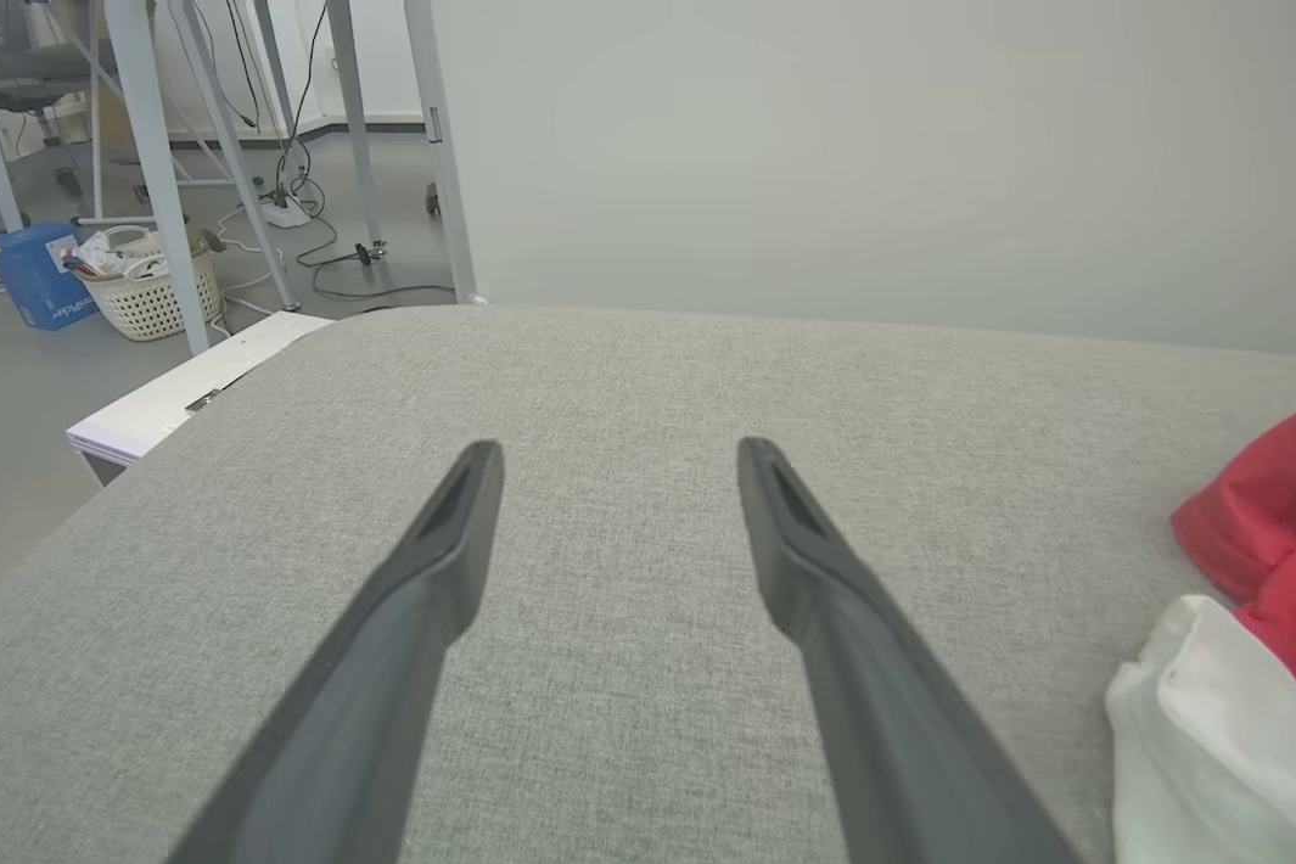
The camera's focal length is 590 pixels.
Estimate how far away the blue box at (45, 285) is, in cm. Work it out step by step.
Physical size ≈ 21.4 cm
Edge pixels: (26, 228), (59, 327)
Size in the image = √((59 - 26)² + (327 - 228)²) = 104 px
Depth = focal length · physical size / size in the image = 590 · 21.4 / 104 = 121.4 cm
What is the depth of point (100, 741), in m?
0.187
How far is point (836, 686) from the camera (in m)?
0.066
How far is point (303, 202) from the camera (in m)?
1.911
